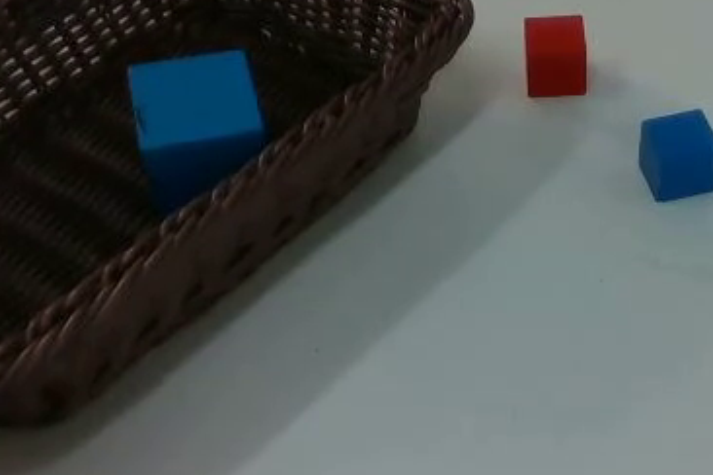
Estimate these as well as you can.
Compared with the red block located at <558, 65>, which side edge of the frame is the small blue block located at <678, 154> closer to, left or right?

Right

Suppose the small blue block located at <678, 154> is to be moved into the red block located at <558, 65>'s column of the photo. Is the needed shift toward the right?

No

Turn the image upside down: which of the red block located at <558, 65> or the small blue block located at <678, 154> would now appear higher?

The small blue block

